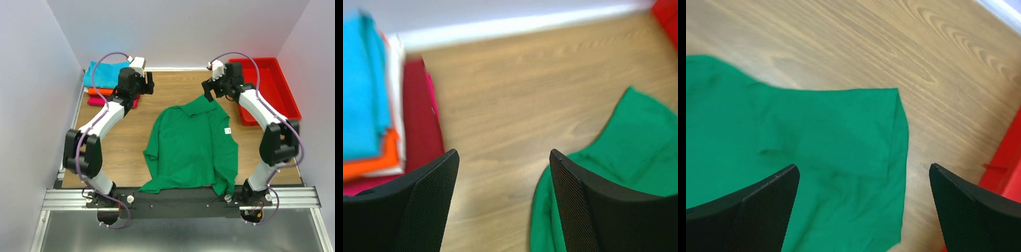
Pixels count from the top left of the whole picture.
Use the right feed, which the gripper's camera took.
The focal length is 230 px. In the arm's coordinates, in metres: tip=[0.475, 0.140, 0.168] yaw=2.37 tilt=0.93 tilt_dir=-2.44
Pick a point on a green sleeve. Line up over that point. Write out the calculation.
Green sleeve: at (813, 144)
Where the gripper would land: (852, 160)
Gap right in the image ≈ -0.049 m
Gap up in the image ≈ 0.021 m
Image right, in the arm's axes = (cos(yaw), sin(yaw)) = (cos(2.37), sin(2.37)) = (-0.717, 0.697)
Image up, in the arm's axes = (-sin(yaw), cos(yaw)) = (-0.697, -0.717)
Move = gap right × image right + gap up × image up = -0.049 × (-0.717, 0.697) + 0.021 × (-0.697, -0.717) = (0.020, -0.049) m
Goal = tip + move = (0.475, 0.140) + (0.020, -0.049) = (0.495, 0.091) m
Distance to move = √(0.020² + (-0.049)²) = 0.053 m
Lined up to begin with (within 0.02 m)? 0.053 ≥ 0.02, so no
